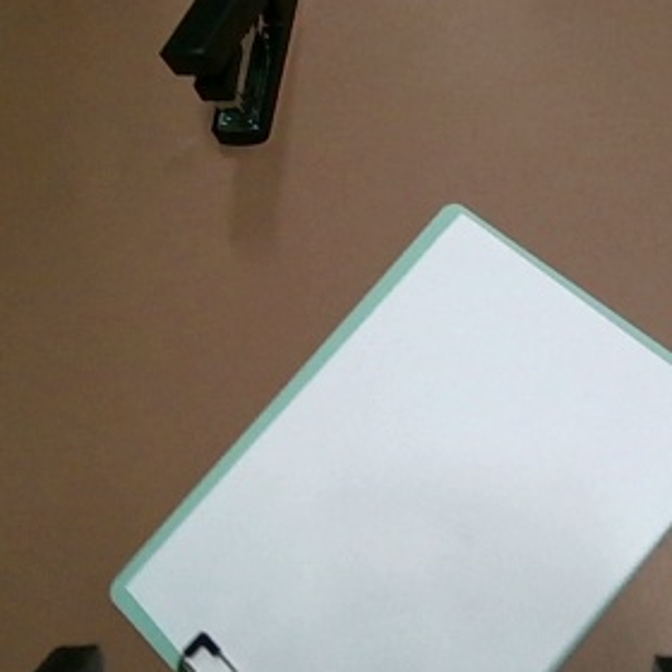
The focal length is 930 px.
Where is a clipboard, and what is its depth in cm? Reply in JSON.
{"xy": [418, 531], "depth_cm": 50.7}
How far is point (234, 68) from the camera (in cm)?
59.5
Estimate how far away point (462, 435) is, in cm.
52.0
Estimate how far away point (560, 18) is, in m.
0.603
